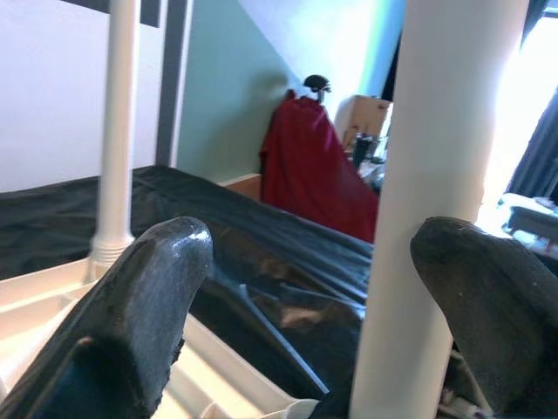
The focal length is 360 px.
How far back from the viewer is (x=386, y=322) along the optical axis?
0.11 meters

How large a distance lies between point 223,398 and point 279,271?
26.1 cm

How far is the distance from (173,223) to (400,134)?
69mm

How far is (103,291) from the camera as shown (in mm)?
63

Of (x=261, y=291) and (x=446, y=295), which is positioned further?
(x=261, y=291)

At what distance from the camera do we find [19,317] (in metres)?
0.35

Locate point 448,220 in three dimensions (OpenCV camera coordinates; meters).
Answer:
(0.042, 0.003, 0.090)

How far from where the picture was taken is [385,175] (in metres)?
0.11

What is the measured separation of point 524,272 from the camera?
0.07 m

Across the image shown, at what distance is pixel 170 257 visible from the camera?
7.5cm

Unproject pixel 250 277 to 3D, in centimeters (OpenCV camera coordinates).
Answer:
(-4.8, 10.0, 52.8)

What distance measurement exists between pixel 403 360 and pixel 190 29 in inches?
46.62

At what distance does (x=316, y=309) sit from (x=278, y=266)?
4.44 inches

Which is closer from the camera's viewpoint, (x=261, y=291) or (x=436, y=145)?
(x=436, y=145)

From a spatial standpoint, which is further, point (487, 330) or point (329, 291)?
point (329, 291)

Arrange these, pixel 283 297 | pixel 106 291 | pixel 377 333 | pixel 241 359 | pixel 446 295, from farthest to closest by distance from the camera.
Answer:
1. pixel 283 297
2. pixel 241 359
3. pixel 377 333
4. pixel 446 295
5. pixel 106 291

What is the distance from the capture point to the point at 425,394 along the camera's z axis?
4.46 inches

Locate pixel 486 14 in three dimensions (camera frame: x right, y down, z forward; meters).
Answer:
(0.051, -0.049, 0.089)

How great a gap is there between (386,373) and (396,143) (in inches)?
2.86

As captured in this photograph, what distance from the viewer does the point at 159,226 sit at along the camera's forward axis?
0.276ft

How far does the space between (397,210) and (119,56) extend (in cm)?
39.2

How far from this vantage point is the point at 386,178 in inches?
4.33

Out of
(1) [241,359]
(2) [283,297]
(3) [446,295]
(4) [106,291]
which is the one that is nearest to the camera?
(4) [106,291]
